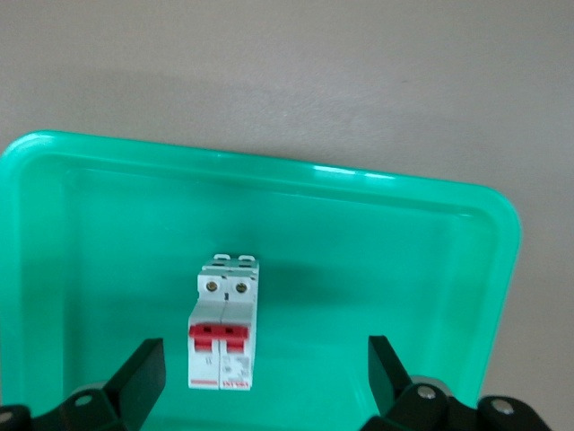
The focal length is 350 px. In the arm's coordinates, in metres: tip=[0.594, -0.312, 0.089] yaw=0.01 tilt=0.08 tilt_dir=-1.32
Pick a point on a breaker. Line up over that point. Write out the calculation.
Breaker: pixel (224, 334)
Going straight down, the gripper lands at: (270, 276)
Gap right in the picture ≈ -0.022 m
Gap up in the picture ≈ -0.005 m
Picture right, in the arm's axes = (cos(yaw), sin(yaw)) = (cos(0.01), sin(0.01)) = (1.000, 0.010)
Picture up, in the arm's axes = (-sin(yaw), cos(yaw)) = (-0.010, 1.000)
Move = gap right × picture right + gap up × picture up = -0.022 × (1.000, 0.010) + (-0.005) × (-0.010, 1.000) = (-0.022, -0.005) m
Target = tip + move = (0.594, -0.312) + (-0.022, -0.005) = (0.572, -0.317) m
Distance to move = √((-0.022)² + (-0.005)²) = 0.023 m
Lined up already (within 0.02 m)? 0.023 ≥ 0.02, so no
